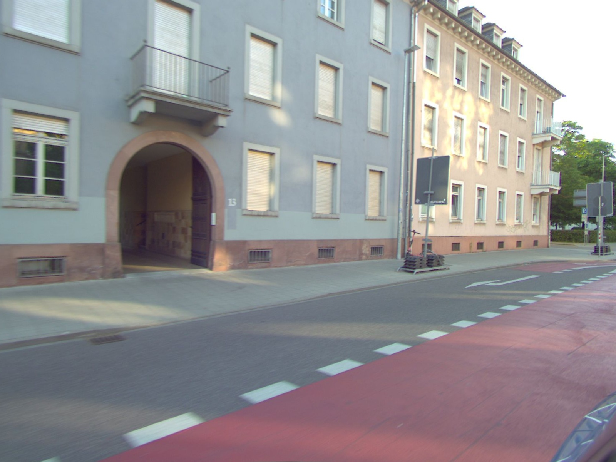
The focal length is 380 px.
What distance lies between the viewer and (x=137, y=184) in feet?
55.4

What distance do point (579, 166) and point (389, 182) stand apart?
129ft

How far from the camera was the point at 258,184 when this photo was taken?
39.5 ft

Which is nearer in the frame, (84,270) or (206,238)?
(84,270)

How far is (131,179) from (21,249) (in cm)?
996

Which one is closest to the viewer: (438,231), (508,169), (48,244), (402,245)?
(48,244)

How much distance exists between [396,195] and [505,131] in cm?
1182

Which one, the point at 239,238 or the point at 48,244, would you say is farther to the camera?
the point at 239,238

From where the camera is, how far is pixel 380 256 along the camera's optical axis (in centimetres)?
1602

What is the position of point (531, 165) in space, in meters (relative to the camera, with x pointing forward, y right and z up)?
(26.84, 15.22, 4.30)

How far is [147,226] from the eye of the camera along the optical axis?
15.6 m

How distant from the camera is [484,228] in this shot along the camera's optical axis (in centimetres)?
2254

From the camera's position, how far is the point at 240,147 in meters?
11.3

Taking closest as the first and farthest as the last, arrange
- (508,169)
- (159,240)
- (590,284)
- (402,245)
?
(590,284)
(159,240)
(402,245)
(508,169)

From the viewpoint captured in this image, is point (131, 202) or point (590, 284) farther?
point (131, 202)

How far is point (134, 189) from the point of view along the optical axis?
1680 centimetres

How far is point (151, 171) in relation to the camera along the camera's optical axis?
15.3 metres

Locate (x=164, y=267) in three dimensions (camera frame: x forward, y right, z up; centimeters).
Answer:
(1076, -409, -100)

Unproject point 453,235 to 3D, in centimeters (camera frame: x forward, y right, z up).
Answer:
(2007, 746, -24)

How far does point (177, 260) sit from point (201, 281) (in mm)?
3843

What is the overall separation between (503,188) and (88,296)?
23826mm

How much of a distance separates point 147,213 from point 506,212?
21033 mm

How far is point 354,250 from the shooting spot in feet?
48.9
